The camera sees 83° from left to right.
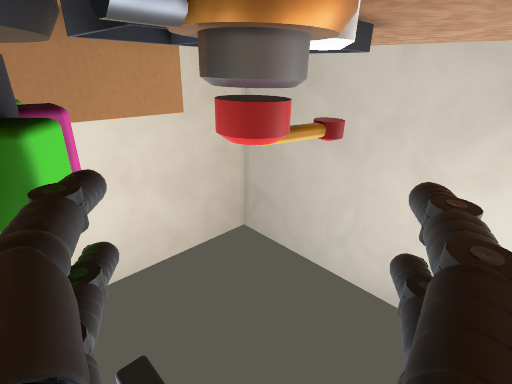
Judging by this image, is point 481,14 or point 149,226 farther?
point 149,226

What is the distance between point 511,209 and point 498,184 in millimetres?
153

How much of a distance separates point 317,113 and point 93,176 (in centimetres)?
237.7

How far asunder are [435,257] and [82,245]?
100.56 inches

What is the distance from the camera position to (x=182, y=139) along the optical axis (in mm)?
2536

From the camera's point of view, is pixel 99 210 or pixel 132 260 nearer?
pixel 99 210

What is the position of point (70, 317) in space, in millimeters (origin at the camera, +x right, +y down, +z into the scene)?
(-36, 24, 56)

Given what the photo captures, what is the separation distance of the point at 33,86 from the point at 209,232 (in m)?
2.825

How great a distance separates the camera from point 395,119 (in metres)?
1.929

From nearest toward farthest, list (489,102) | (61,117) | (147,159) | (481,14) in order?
1. (61,117)
2. (481,14)
3. (489,102)
4. (147,159)

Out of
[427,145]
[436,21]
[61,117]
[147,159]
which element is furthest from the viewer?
[147,159]

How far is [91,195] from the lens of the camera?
0.376ft

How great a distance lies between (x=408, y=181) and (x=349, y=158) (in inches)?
17.94

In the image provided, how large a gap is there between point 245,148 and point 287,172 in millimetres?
601

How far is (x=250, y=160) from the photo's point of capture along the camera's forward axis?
3.074m

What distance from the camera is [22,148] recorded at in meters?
0.140

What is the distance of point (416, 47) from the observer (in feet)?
5.702

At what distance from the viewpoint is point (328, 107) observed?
225.9 centimetres

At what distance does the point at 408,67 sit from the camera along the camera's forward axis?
1796 mm

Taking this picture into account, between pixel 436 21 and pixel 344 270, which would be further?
pixel 344 270

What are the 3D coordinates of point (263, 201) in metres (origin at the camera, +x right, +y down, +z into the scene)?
(0.080, 0.102, 3.096)

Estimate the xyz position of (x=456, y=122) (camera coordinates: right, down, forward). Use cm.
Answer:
(117.2, -40.6, 169.3)

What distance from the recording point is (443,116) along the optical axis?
1731mm
